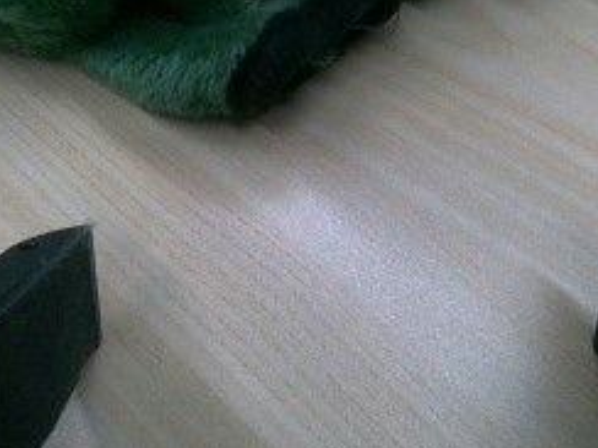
(1) Find the real distance, not the image one, between the spot at pixel 322,336 and the spot at pixel 145,206.
Solution: 4.6 centimeters.
(2) Estimate how far from the lens the spot at pixel 420,329 is.
Solution: 10.1 centimeters.
(3) So how far away from us is the spot at pixel 339,62 in this picture?
Solution: 12.9 centimeters.
